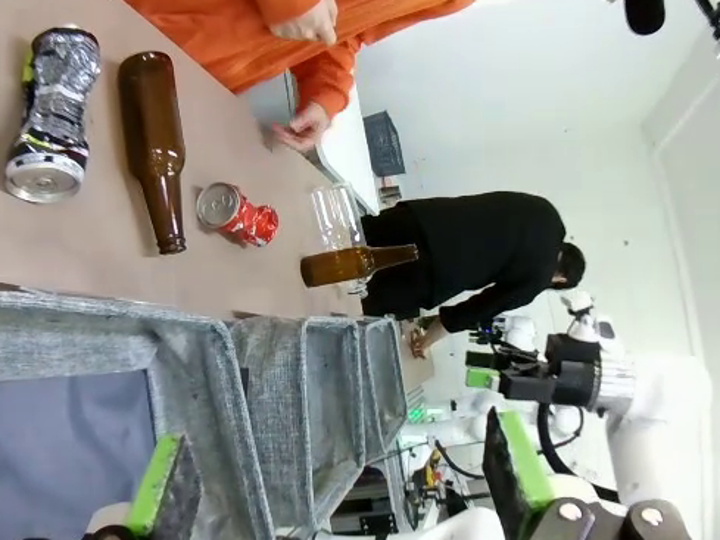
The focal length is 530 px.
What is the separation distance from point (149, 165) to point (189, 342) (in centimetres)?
16.5

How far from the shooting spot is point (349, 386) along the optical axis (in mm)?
771

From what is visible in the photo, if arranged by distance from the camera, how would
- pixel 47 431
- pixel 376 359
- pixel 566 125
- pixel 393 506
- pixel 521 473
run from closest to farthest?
pixel 521 473 < pixel 47 431 < pixel 376 359 < pixel 393 506 < pixel 566 125

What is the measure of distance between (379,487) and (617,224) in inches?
105.57

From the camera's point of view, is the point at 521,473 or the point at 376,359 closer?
the point at 521,473

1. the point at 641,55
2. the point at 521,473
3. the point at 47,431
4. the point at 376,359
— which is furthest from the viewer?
the point at 641,55

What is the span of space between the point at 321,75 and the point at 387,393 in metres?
0.679

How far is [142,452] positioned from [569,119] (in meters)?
3.710

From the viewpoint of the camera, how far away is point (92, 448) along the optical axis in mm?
337

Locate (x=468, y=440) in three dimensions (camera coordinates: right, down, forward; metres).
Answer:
(0.503, 0.769, 2.290)

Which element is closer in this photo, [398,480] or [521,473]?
[521,473]

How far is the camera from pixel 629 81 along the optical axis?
288.7 centimetres

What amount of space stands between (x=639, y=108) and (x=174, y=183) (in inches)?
143.92

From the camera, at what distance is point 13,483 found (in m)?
0.259

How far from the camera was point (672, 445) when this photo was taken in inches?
22.82

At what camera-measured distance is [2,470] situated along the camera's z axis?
252 mm

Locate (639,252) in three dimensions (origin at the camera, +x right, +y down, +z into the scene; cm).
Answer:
(210.2, -15.0, 360.3)

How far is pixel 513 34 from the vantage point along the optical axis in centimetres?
244.8

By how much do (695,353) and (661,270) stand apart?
2.217ft

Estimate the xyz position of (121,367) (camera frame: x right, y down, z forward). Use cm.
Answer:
(-18.9, 7.6, 38.7)

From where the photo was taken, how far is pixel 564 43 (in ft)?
8.239

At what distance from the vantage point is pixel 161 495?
102mm

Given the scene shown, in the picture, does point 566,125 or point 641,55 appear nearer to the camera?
point 641,55
